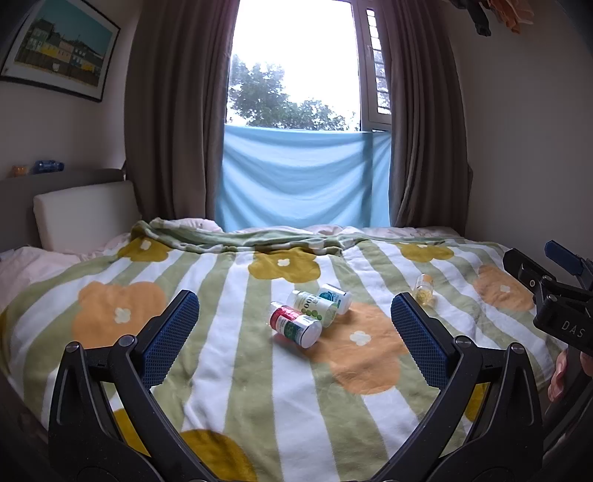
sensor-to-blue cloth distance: 132.0 cm
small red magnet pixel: not in the image
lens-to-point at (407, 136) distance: 122.0 cm
